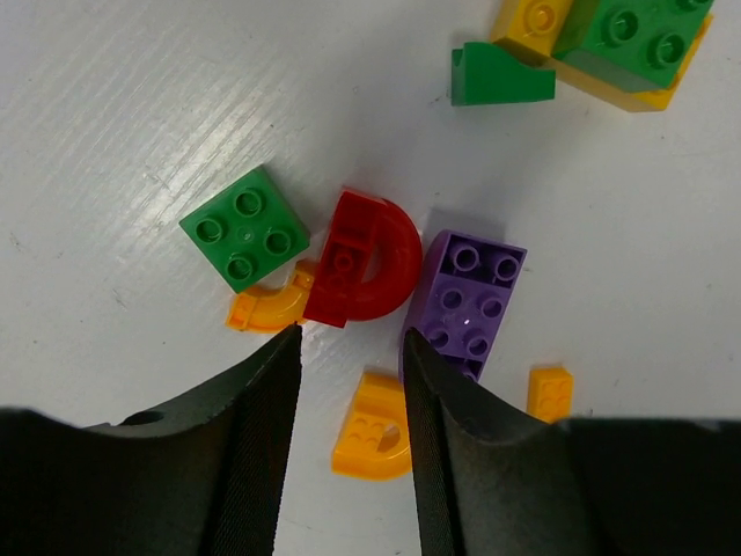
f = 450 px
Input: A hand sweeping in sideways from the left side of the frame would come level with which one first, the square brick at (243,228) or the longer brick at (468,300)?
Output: the square brick
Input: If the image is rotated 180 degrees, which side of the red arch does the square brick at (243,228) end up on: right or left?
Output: right
